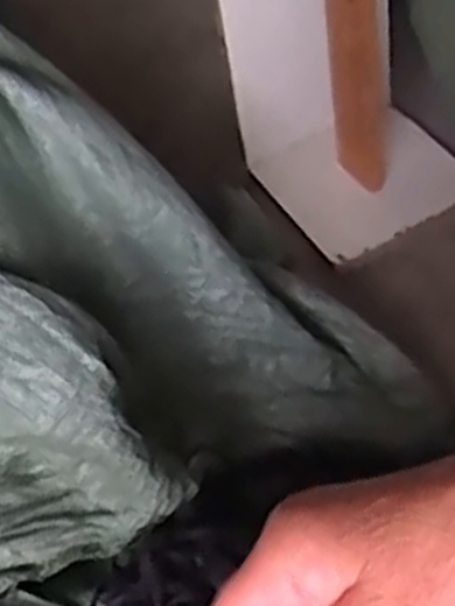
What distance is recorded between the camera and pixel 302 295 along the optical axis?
0.906 metres

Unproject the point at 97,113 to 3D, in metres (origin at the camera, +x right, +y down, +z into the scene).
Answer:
(-0.109, -0.160, 0.795)

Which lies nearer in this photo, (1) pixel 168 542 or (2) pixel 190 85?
(1) pixel 168 542

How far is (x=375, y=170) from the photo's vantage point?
107.8cm

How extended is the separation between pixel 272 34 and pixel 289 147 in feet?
0.500

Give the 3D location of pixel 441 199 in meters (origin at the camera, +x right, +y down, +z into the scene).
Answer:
(0.256, -0.123, 1.101)

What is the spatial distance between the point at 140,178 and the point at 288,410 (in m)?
0.255

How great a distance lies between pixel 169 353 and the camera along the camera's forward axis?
0.868 m

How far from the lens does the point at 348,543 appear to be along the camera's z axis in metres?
0.274

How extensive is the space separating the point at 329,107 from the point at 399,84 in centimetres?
14.4

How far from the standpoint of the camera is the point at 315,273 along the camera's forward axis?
40.76 inches

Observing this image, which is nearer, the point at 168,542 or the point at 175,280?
the point at 168,542

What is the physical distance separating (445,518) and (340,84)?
31.55 inches

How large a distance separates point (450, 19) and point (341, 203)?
24.8 centimetres

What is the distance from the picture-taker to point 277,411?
873 mm

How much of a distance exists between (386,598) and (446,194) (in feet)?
2.913

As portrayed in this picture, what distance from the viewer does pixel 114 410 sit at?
0.663 m

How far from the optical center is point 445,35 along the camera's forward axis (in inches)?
40.11

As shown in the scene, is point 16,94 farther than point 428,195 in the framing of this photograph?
No

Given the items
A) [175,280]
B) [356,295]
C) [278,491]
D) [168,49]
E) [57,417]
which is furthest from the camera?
[168,49]

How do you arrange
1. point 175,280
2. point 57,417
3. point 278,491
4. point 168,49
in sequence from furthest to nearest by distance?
point 168,49 > point 175,280 > point 278,491 > point 57,417

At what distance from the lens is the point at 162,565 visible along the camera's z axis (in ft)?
2.227

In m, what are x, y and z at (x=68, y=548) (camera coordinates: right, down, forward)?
(-0.115, 0.178, 0.691)
